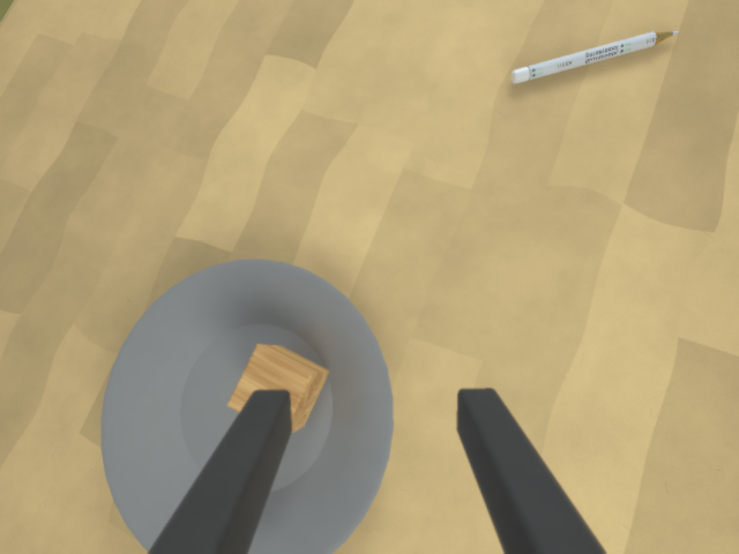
> For the block at (281, 375) and the plate at (196, 382), whose distance to the camera is larger?
the plate
> Does the camera see the spot at pixel (280, 0) at a greater distance than the pen at (589, 55)? Reply YES or NO.
YES
> What is the depth value of the spot at pixel (492, 544)?
~19.5 centimeters
> What is the direct line distance between the plate at (196, 382) and the block at (281, 375)?
~8.0 centimeters
